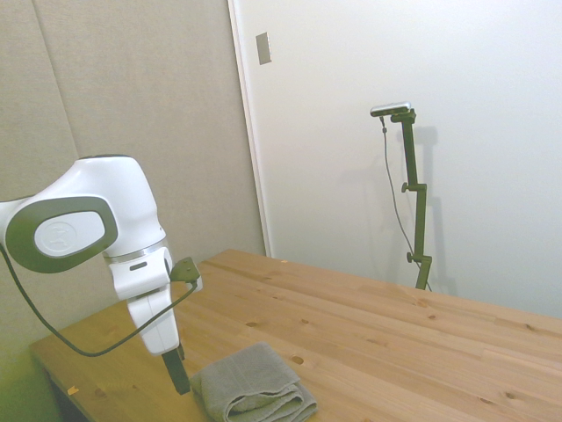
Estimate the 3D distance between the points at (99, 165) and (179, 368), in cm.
29.5
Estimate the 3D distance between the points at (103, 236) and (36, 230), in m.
0.067
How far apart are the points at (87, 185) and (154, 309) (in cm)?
17.2
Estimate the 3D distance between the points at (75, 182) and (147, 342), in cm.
21.3
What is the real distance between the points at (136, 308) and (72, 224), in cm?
12.3
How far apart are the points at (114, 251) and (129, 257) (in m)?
0.020
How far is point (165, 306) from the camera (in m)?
0.430
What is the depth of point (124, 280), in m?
0.429
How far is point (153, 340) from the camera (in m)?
0.425
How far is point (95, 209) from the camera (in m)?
0.414
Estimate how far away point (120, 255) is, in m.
0.459
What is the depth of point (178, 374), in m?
0.490
